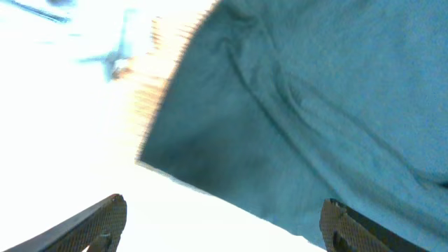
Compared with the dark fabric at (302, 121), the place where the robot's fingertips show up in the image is lower.
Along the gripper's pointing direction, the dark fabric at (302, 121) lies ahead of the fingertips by 12.0cm.
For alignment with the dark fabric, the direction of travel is right.
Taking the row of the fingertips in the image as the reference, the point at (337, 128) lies above it.
